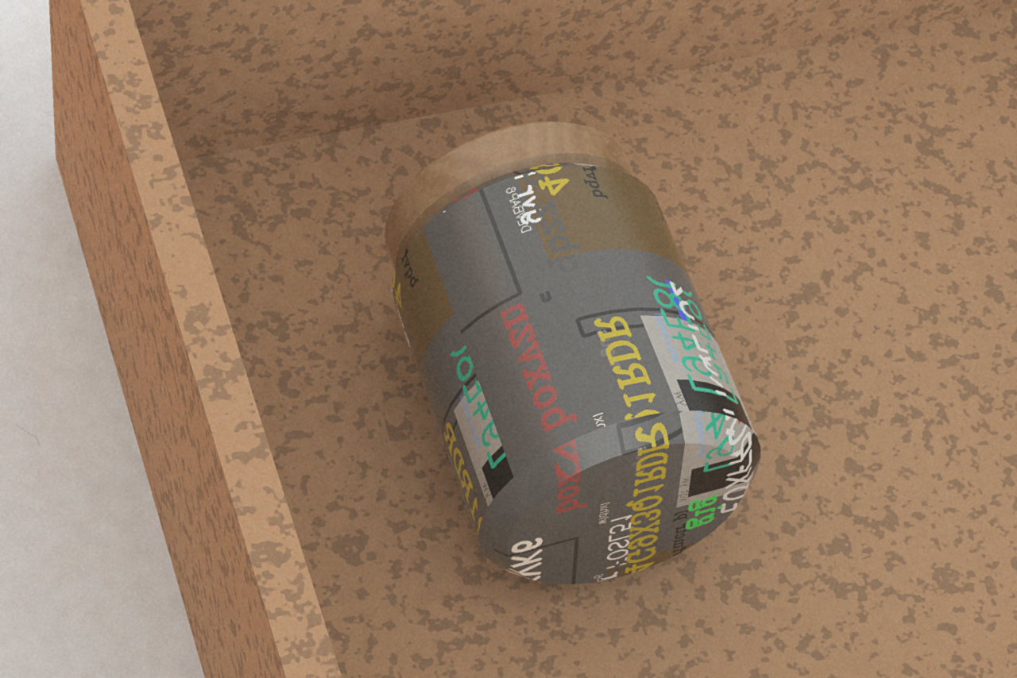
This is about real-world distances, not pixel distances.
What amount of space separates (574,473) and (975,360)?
0.559 feet

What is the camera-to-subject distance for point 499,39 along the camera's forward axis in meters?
0.870

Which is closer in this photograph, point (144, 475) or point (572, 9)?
point (144, 475)

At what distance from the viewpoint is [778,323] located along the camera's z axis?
859 mm

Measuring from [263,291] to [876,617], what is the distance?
0.200 m

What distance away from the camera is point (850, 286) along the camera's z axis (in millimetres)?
870

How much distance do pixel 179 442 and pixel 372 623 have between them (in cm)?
8.7

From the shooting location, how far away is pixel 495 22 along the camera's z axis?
33.99 inches

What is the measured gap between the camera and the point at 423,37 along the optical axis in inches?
33.81

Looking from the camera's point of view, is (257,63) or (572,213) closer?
(572,213)

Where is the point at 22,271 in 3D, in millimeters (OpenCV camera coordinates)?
(-141, -20, 846)

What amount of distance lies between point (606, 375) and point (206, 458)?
0.112 m

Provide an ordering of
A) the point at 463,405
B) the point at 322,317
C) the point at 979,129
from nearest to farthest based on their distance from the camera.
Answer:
1. the point at 463,405
2. the point at 322,317
3. the point at 979,129

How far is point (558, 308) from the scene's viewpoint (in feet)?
2.489

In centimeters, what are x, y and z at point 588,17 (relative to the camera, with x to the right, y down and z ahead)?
(2.4, -9.7, 87.5)

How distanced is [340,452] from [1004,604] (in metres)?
0.191

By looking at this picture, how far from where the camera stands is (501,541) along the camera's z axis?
2.502 feet

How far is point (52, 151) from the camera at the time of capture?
0.872 metres

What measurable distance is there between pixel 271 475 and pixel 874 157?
29.4 cm

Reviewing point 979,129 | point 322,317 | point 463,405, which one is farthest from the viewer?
point 979,129

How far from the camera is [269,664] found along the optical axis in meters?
0.665

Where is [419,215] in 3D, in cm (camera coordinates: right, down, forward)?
(-2.4, -3.4, 79.5)
